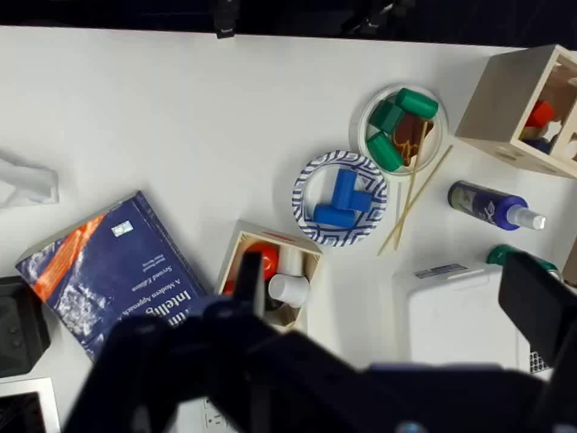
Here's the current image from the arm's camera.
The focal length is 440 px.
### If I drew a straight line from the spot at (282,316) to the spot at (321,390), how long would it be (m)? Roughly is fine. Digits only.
0.63

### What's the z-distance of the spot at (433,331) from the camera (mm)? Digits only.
662

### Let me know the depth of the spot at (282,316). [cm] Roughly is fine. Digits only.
70

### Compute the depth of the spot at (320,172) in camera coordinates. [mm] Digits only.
681

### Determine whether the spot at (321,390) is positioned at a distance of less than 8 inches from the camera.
Yep

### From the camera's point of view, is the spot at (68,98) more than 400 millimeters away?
Yep

